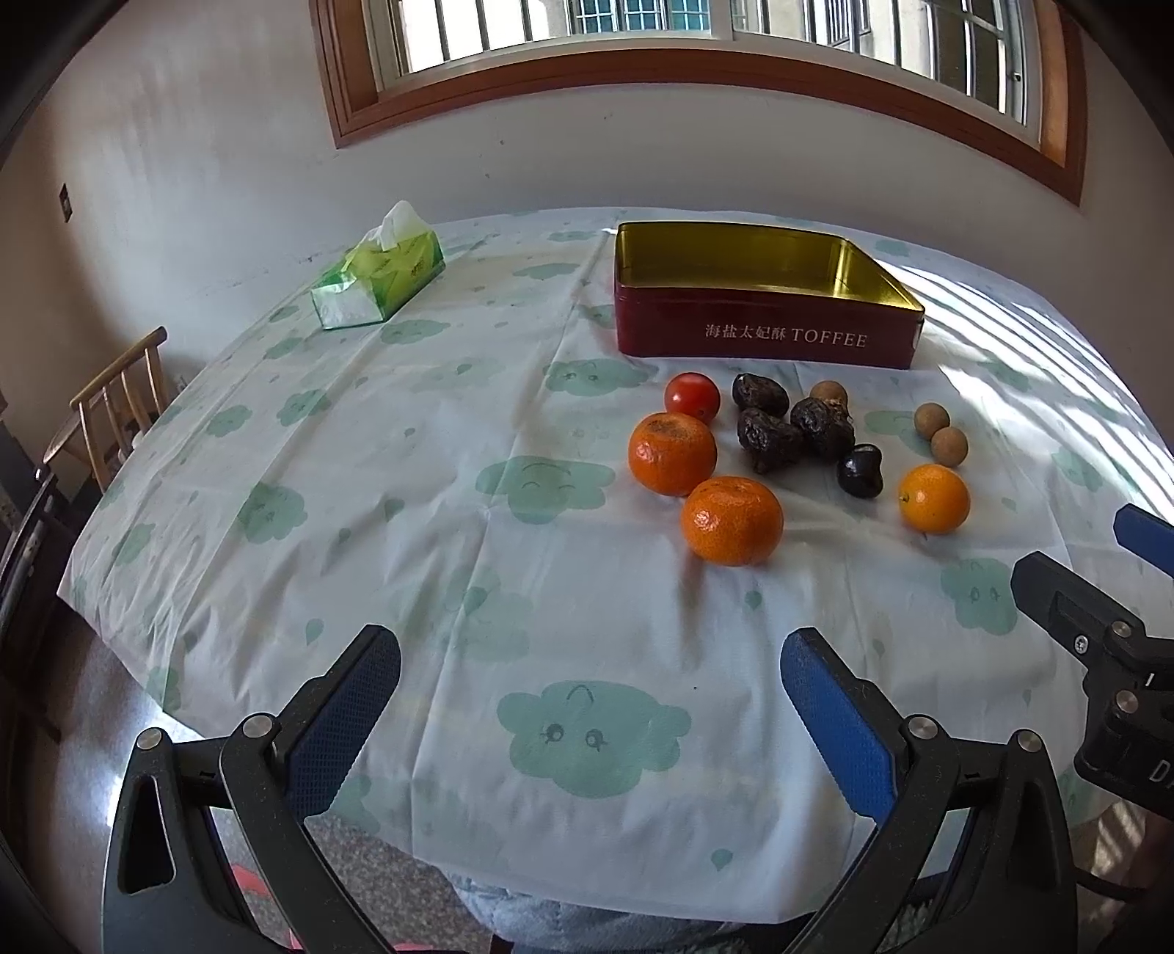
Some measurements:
Q: What width must the gripper clear to close on the tangerine at [670, 448] (centimetres)? No need to be exact. Format: JSON
A: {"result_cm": 4}
Q: Find the distance between the green tissue pack and the camera. Give it in centimetres. No need to be exact. Format: JSON
A: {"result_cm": 39}
Q: Determine whether the tangerine at [670, 448] or the cherry tomato is closer to the camera. Format: JSON
A: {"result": "tangerine"}
